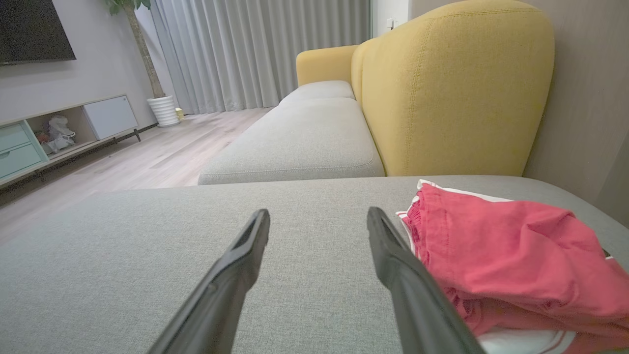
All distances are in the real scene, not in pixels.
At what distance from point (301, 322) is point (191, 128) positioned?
3271mm

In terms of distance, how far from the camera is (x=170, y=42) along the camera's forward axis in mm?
3446

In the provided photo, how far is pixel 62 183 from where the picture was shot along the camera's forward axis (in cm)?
175.0

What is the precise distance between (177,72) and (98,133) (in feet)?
6.532

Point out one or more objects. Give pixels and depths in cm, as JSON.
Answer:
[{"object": "white planter", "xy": [164, 110], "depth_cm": 317.0}, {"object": "low cabinet", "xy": [63, 132], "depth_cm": 205.0}]

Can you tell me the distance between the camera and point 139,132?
10.043ft

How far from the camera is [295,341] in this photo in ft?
0.711

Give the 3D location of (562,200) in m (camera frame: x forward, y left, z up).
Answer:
(0.383, -0.408, -0.006)

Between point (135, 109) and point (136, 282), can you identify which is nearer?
point (136, 282)

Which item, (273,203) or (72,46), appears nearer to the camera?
(273,203)

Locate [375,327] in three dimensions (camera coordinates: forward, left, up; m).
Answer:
(0.219, -0.055, -0.120)

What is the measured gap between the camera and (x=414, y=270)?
0.248 ft

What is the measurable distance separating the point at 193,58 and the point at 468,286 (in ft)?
14.505

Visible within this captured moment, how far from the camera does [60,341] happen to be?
23.8 centimetres

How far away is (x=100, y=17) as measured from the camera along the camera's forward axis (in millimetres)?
2515

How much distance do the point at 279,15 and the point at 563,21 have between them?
3599 mm

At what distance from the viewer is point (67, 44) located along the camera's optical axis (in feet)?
6.964

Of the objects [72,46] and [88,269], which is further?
[72,46]
